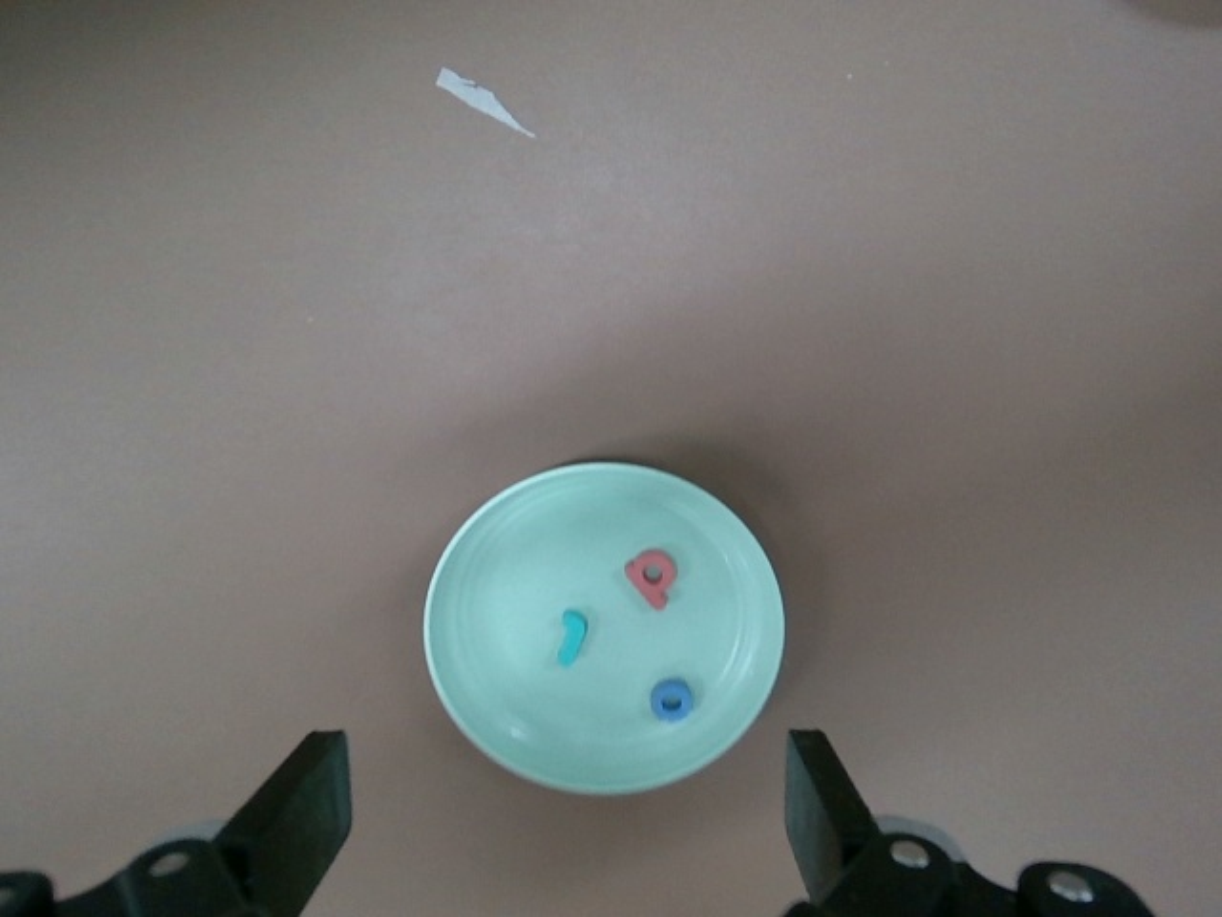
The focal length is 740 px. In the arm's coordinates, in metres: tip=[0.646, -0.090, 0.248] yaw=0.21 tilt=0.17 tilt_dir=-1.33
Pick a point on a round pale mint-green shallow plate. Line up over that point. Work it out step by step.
Round pale mint-green shallow plate: at (606, 650)
Spot straight below the gripper: (593, 472)
Gap right in the image ≈ 0.004 m
Gap up in the image ≈ -0.111 m
Image right, in the arm's axes = (cos(yaw), sin(yaw)) = (cos(0.21), sin(0.21)) = (0.978, 0.208)
Image up, in the arm's axes = (-sin(yaw), cos(yaw)) = (-0.208, 0.978)
Move = gap right × image right + gap up × image up = 0.004 × (0.978, 0.208) + (-0.111) × (-0.208, 0.978) = (0.027, -0.108) m
Target = tip + move = (0.646, -0.090) + (0.027, -0.108) = (0.673, -0.198) m
Length of the move = √(0.027² + (-0.108)²) = 0.111 m
Lined up to begin with (within 0.02 m)? 0.111 ≥ 0.02, so no
